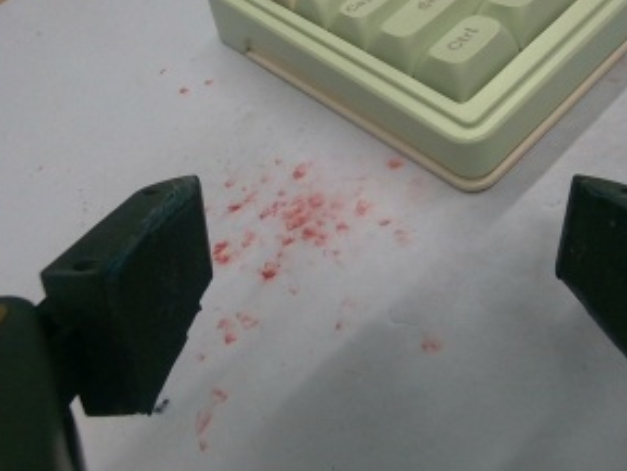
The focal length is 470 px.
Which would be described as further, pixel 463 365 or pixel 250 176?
pixel 250 176

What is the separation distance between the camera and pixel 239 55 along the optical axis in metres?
0.205

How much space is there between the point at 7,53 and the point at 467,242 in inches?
11.88

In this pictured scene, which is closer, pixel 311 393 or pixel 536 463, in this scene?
pixel 536 463

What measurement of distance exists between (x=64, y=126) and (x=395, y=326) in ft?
0.620

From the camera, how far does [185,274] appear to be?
94 mm

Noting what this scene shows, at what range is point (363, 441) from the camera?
0.343 ft

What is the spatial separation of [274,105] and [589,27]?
0.107 metres

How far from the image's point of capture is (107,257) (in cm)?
7.4

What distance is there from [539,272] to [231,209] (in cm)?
9.7

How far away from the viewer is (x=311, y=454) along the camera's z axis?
0.353 feet

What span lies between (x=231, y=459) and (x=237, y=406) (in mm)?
12

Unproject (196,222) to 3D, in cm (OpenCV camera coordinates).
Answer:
(-2.4, -0.3, 10.0)

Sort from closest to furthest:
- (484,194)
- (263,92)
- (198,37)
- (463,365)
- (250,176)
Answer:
(463,365) → (484,194) → (250,176) → (263,92) → (198,37)

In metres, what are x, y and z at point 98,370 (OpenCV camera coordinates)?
(-0.032, 0.021, 0.075)

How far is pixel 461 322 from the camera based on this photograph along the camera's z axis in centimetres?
11.0

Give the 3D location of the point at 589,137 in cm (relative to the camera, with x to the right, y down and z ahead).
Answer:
(7.6, -2.7, 12.1)

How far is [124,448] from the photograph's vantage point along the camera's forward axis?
127 mm

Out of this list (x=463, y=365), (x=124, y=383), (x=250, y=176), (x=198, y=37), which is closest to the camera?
(x=124, y=383)

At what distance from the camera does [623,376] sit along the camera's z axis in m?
0.090

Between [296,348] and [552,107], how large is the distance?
0.094 m

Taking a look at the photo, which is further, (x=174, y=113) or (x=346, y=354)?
(x=174, y=113)

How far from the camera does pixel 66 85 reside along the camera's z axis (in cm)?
24.7
